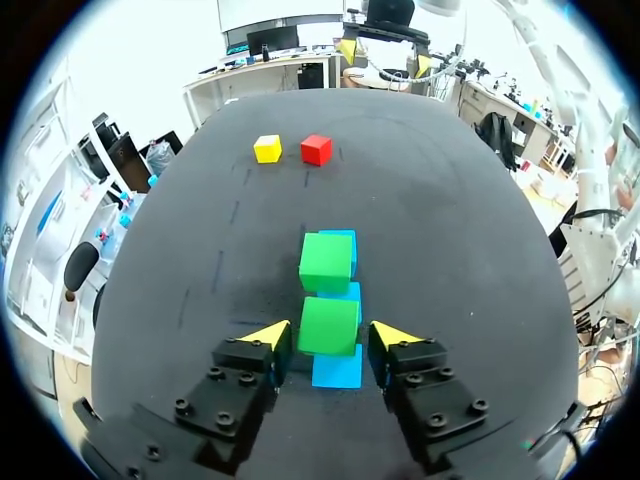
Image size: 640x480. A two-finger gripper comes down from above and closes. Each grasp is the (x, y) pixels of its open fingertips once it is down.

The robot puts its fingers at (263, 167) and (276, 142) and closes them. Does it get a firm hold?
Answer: Yes

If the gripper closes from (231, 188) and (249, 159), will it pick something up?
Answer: No

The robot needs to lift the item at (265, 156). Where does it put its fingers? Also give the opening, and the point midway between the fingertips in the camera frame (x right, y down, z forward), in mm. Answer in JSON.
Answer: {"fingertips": [[253, 154], [286, 153]], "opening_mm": 53, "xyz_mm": [-88, -133, 281]}

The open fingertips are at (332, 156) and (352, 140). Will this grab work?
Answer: No

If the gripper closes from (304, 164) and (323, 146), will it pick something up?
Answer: Yes

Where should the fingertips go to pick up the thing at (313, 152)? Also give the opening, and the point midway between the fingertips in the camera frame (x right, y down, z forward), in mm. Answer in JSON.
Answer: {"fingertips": [[311, 167], [335, 149]], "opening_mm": 56, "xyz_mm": [-8, -118, 270]}

